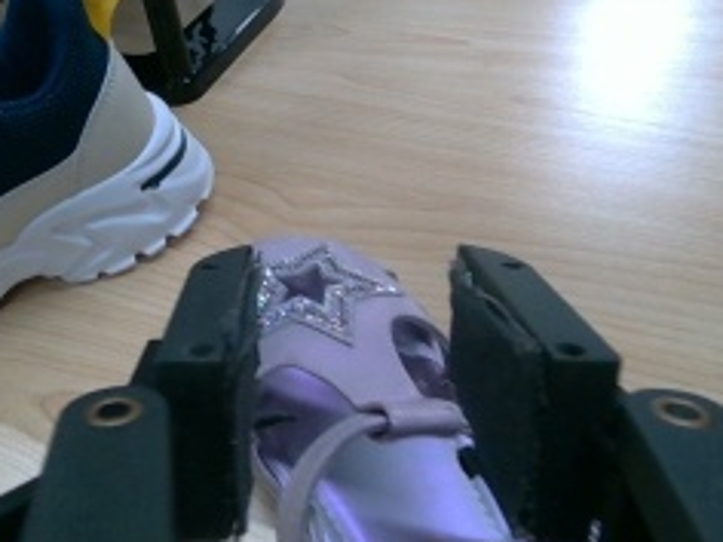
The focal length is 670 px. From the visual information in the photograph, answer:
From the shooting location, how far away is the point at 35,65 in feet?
0.780

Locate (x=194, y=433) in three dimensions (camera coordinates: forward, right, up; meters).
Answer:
(0.073, -0.019, -0.018)

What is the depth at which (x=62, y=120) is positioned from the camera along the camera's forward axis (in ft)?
0.729

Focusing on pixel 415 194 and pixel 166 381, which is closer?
pixel 166 381

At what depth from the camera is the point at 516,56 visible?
1.207ft

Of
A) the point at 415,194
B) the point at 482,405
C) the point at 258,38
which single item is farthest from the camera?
the point at 258,38

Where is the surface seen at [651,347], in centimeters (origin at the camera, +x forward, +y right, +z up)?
(22.9, 9.5, -2.5)

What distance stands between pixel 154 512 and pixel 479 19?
39.6 centimetres

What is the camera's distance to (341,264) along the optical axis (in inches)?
7.72

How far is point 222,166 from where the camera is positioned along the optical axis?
0.312 metres

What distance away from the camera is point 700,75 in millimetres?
343

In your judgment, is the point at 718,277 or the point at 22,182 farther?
the point at 718,277

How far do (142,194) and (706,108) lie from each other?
0.848 feet

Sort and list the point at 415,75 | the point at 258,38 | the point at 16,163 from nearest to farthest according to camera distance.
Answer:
1. the point at 16,163
2. the point at 415,75
3. the point at 258,38

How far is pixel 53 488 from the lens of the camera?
56mm

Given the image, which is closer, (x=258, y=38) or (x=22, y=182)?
(x=22, y=182)

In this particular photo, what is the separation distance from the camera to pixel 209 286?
90 mm

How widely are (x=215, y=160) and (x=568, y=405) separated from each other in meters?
0.269

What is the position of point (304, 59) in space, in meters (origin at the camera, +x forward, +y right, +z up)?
(0.381, -0.033, 0.122)

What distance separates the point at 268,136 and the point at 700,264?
0.642 ft

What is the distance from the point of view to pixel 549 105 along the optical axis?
332 millimetres

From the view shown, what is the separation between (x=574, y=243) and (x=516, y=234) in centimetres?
2.2

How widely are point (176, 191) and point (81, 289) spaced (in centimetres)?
5.5
